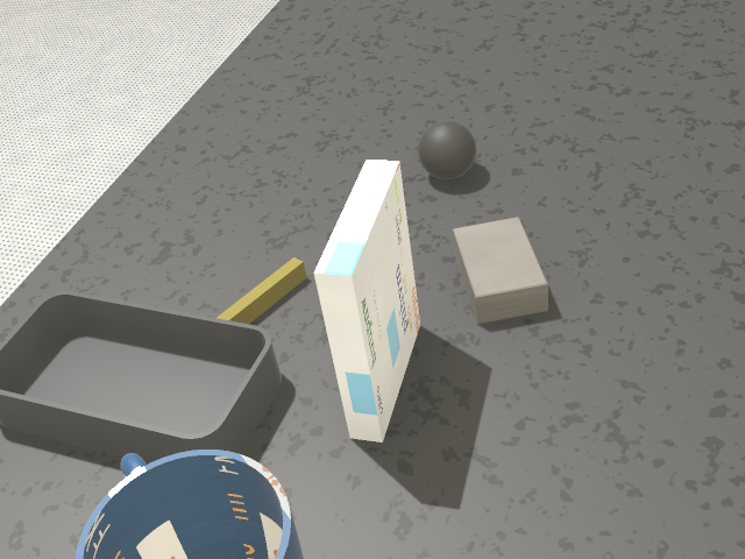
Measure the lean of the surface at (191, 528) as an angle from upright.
4 degrees

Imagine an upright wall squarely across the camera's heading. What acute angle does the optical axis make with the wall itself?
49 degrees

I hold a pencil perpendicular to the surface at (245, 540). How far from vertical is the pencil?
84 degrees

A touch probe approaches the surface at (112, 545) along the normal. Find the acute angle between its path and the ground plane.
1 degree

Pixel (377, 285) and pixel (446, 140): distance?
21.7 centimetres

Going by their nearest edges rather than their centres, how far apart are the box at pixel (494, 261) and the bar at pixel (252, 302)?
10.0 centimetres

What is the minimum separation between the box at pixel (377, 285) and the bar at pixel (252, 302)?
7.6 centimetres

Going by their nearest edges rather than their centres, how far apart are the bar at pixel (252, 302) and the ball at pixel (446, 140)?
12.4 centimetres

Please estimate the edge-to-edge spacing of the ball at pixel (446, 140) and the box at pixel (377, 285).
14.0 centimetres

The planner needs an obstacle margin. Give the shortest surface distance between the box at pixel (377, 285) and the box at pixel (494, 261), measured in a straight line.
3.4 centimetres

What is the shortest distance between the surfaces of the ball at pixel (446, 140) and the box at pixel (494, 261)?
7.3 centimetres

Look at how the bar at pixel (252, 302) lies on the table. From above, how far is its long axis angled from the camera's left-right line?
49 degrees

